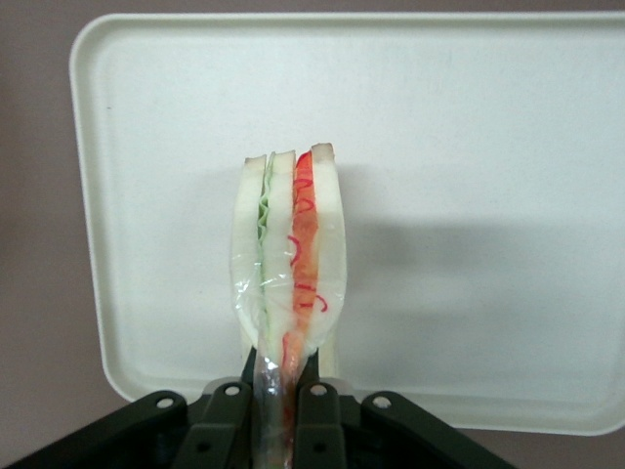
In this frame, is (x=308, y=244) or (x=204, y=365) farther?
(x=204, y=365)

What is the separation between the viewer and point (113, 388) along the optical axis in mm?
297

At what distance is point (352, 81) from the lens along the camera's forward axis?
0.23m

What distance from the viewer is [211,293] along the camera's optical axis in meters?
0.27

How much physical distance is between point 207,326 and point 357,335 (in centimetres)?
11.0

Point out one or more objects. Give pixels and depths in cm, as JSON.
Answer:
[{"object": "tray", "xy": [469, 128], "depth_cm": 23.6}]

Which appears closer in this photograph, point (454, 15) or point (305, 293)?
point (305, 293)

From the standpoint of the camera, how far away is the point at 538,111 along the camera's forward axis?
23.1 centimetres

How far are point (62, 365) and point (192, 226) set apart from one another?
0.531ft

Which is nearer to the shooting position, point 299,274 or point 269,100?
point 299,274

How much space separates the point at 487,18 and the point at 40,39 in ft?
0.92

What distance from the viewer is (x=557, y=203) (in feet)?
0.79

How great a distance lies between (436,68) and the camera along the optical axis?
9.06 inches

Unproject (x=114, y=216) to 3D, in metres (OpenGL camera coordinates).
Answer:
(-0.141, 0.016, -0.264)

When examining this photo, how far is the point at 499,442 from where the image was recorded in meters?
0.28

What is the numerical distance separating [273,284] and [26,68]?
0.24 meters

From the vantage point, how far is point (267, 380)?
13.2cm

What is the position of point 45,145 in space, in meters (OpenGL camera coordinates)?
(-0.186, 0.065, -0.259)
